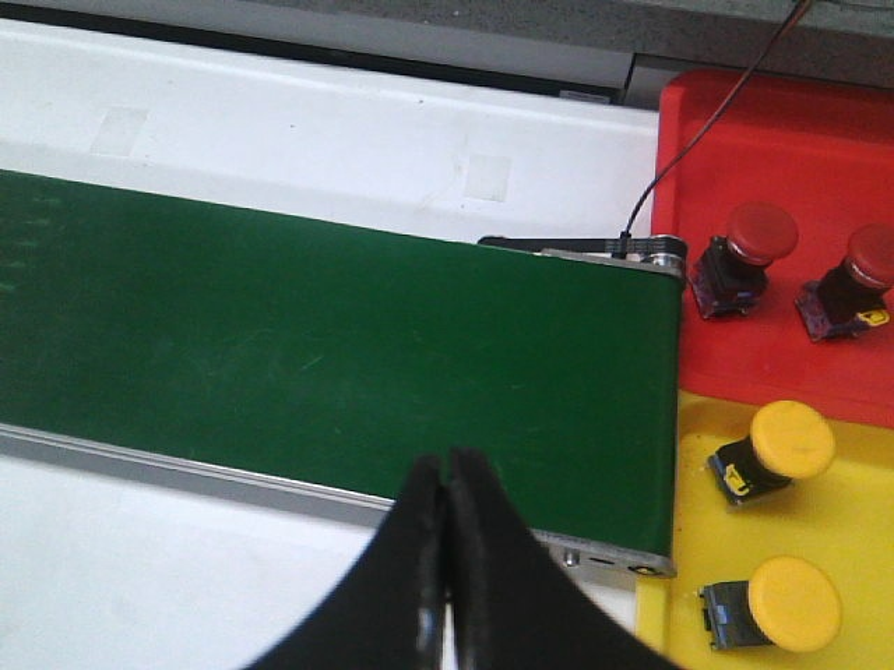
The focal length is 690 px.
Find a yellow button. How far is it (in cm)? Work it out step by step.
Pixel: (792, 599)
Opposite edges: (760, 626), (829, 581)
Span in the image = √((829 - 760)² + (626 - 581)²) = 82 px
Actual span ≈ 3.6 cm
Distance = focal length × actual span / span in the image = 690 × 3.6 / 82 = 30.3 cm
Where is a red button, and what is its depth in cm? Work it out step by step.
Pixel: (761, 231)
Opposite edges: (728, 233), (796, 233)
Span in the image = 796 - 728 = 68 px
Actual span ≈ 3.5 cm
Distance = focal length × actual span / span in the image = 690 × 3.5 / 68 = 35.5 cm
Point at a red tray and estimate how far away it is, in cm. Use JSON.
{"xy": [796, 145], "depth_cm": 49.9}
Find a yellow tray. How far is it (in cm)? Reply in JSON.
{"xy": [833, 519], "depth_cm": 37.4}
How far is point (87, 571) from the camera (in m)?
0.366
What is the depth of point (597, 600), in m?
0.358
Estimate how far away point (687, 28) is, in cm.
45.0
